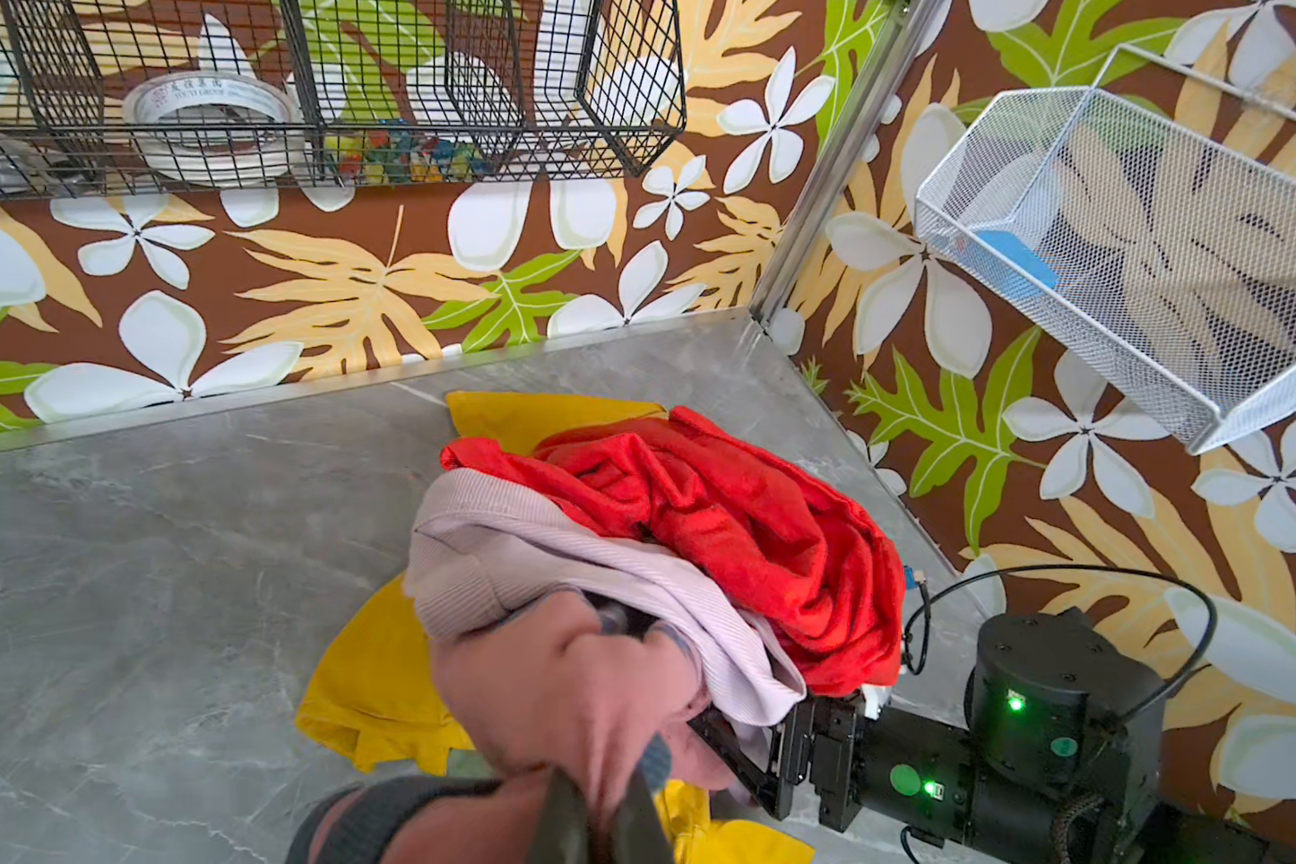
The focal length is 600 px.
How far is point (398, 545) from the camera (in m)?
0.539
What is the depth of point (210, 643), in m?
0.461
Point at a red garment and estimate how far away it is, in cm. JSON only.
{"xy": [785, 542], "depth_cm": 24.5}
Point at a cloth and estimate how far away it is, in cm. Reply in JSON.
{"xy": [743, 863], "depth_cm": 39.1}
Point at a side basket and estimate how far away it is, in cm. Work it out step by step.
Position in the image: (1215, 280)
Opposite edges: (1088, 363), (1249, 159)
Size in pixels = √((1249 − 1088)² + (363 − 159)²) = 260 px
True size ≈ 18.1 cm
Depth = focal length × true size ÷ size in pixels = 600 × 18.1 ÷ 260 = 41.8 cm
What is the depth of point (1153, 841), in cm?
28.0
